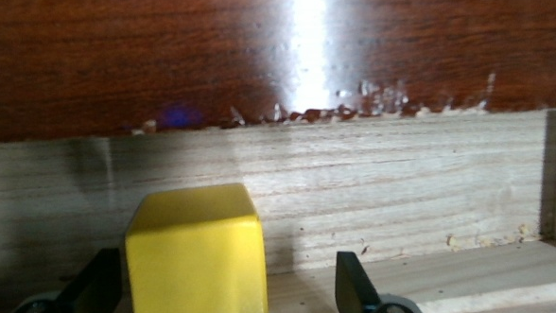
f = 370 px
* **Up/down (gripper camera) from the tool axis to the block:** up
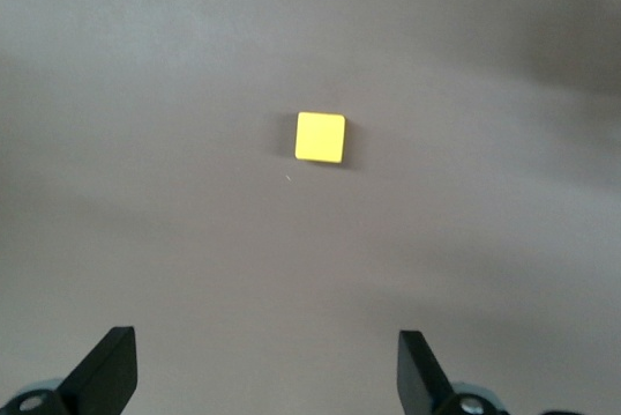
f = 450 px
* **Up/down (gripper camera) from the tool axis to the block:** up
